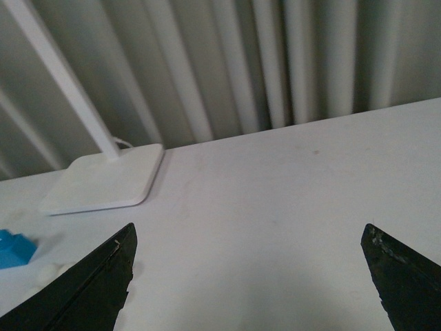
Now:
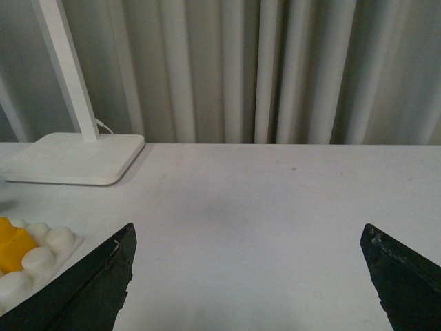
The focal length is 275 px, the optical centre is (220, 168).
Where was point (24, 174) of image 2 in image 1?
[63, 207]
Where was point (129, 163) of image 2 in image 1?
[153, 177]
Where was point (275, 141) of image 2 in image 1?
[293, 121]
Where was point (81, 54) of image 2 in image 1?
[85, 78]
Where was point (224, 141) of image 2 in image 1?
[241, 131]
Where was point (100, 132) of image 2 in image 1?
[121, 148]
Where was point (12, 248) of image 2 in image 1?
hidden
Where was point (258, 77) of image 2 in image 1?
[262, 61]
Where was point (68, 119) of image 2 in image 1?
[90, 141]
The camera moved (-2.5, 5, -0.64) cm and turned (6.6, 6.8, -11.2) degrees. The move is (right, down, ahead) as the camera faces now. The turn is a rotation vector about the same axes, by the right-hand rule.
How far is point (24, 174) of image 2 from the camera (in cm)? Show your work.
In image 1: (63, 207)
Lens distortion: small
Corrected for the turn = (63, 207) rotated by (-6.6, -6.8, 11.2) degrees = (5, 206)
Shift in y = 206 - 174 = 32 px
Pixels from centre = 206 - 168 = 38 px
Depth = (focal length * move down - pixels from centre * move ahead) / shift = (275 * 5 - 38 * (-0.64)) / 32 = (1375 - (-24.32)) / 32 = 1399.32 / 32 = 43.7 cm
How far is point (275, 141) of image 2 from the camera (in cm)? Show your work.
In image 1: (293, 121)
Lens distortion: small
Corrected for the turn = (293, 121) rotated by (-6.6, -6.8, 11.2) degrees = (263, 165)
Shift in y = 165 - 141 = 24 px
Pixels from centre = 165 - 168 = -3 px
Depth = (focal length * move down - pixels from centre * move ahead) / shift = (275 * 5 - (-3) * (-0.64)) / 24 = (1375 - 1.92) / 24 = 1373.08 / 24 = 57.2 cm
